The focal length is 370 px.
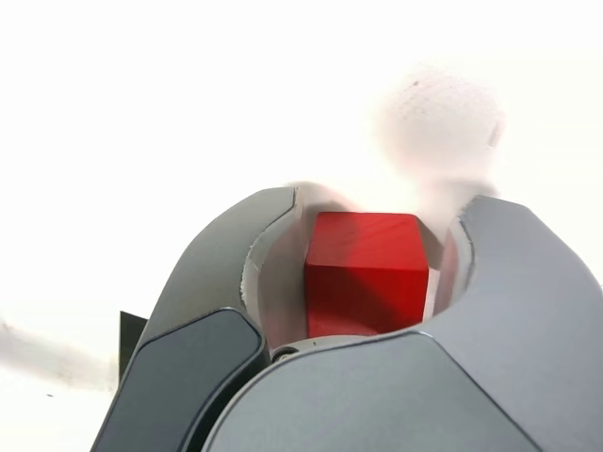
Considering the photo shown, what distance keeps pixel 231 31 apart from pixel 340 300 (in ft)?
0.325

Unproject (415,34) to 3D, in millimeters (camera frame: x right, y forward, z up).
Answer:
(38, 118, 62)

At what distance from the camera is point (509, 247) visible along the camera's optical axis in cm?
7.8

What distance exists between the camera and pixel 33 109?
154 millimetres

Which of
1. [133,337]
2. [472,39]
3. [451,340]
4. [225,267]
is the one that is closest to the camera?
[451,340]

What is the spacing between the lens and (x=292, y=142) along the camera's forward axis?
142 millimetres

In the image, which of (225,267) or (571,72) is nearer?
(225,267)

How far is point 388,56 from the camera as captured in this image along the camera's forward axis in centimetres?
12.3

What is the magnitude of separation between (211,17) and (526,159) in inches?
4.79

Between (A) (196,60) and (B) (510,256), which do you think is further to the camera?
(A) (196,60)

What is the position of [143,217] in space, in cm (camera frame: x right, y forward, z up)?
(-7.3, 17.3, 0.4)

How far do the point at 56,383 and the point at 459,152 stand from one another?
292 millimetres

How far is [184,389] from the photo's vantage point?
0.062 m

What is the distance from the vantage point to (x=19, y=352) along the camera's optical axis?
0.243m

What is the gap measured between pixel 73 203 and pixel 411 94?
0.160 metres

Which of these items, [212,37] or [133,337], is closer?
[212,37]

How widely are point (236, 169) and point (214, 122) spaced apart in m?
0.020

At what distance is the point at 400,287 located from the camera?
0.115 meters

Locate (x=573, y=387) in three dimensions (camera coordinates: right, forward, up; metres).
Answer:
(0.039, 0.052, -0.023)

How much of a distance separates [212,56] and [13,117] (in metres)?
0.098

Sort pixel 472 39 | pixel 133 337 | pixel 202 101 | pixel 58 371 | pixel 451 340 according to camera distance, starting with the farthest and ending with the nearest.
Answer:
pixel 58 371, pixel 133 337, pixel 202 101, pixel 472 39, pixel 451 340

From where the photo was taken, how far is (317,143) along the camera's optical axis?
141 millimetres

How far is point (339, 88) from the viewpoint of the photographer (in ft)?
0.426
